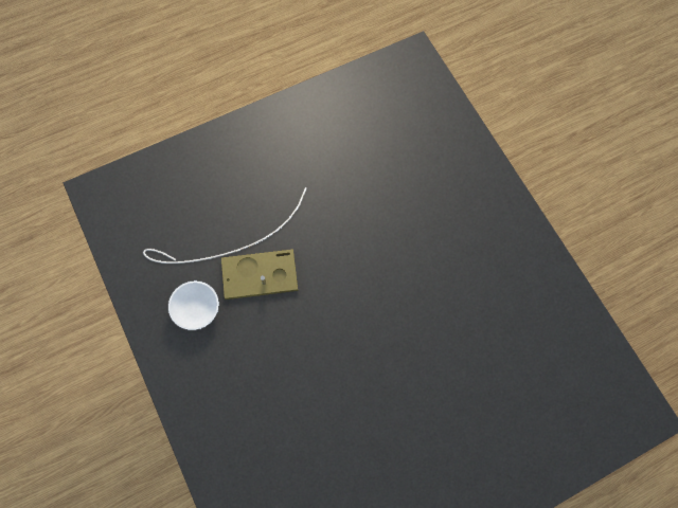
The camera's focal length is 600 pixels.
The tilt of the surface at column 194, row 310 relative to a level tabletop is 0°.
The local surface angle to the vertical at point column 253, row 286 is 90°.
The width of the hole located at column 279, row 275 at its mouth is 1 in.
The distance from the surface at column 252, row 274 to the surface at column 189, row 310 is 5 in.
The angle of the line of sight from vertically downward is 18°.
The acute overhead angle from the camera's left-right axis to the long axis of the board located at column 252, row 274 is 8°.
